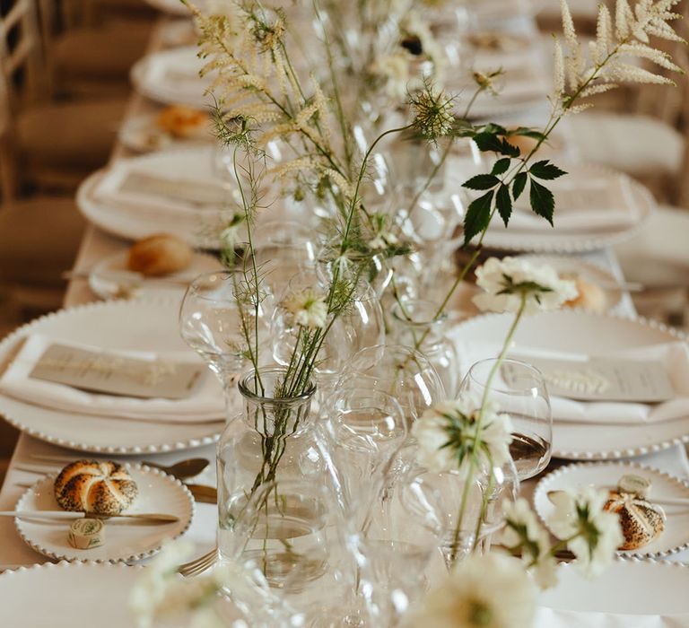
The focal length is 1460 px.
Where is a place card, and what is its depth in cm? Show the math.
Location: (118, 372)
Opposite edges: (36, 363), (201, 381)
Apparent size = √((201 − 36)² + (381 − 363)²) = 166 px
True size ≈ 17.8 cm
Depth = focal length × true size ÷ apparent size = 1460 × 17.8 ÷ 166 = 156.6 cm
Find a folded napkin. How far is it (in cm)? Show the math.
Location: (163, 187)
Opposite edges: (95, 187), (226, 189)
Apparent size = √((226 − 95)² + (189 − 187)²) = 131 px
True size ≈ 18.3 cm
Depth = focal length × true size ÷ apparent size = 1460 × 18.3 ÷ 131 = 204.0 cm
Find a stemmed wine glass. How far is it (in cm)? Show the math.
Location: (218, 324)
Opposite edges: (209, 273), (226, 402)
Apparent size = √((226 − 209)² + (402 − 273)²) = 130 px
True size ≈ 12.7 cm
Depth = focal length × true size ÷ apparent size = 1460 × 12.7 ÷ 130 = 142.6 cm
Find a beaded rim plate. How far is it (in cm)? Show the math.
Location: (115, 528)
Opposite edges: (18, 530), (192, 509)
Apparent size = √((192 − 18)² + (530 − 509)²) = 175 px
True size ≈ 16.2 cm
Depth = focal length × true size ÷ apparent size = 1460 × 16.2 ÷ 175 = 135.2 cm
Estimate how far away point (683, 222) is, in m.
2.713
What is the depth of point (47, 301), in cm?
251.6
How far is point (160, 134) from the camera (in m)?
2.307
